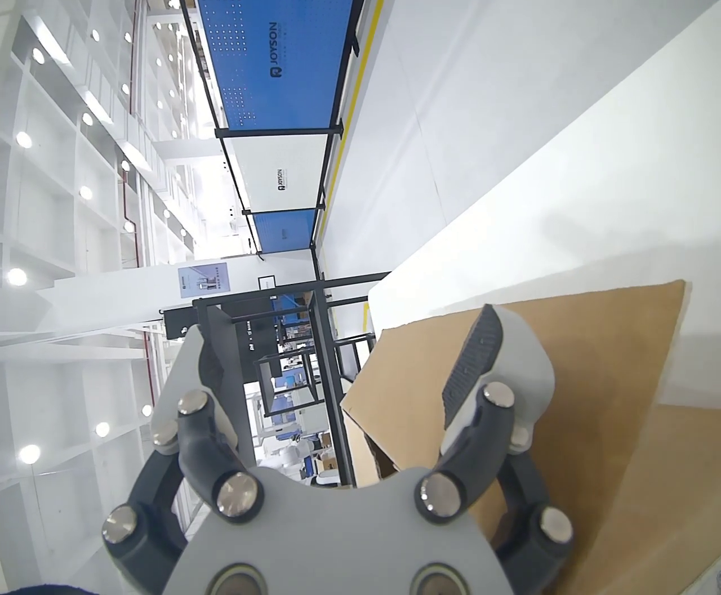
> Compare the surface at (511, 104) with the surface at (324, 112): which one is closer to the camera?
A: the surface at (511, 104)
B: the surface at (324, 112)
A
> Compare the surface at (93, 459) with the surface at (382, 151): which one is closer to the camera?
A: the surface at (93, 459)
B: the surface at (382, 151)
B
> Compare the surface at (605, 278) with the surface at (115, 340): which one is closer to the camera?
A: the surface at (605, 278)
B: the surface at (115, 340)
A
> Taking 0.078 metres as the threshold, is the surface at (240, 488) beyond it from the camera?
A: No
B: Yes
A
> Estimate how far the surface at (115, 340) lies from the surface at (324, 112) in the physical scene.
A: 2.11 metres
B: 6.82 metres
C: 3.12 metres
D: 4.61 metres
D
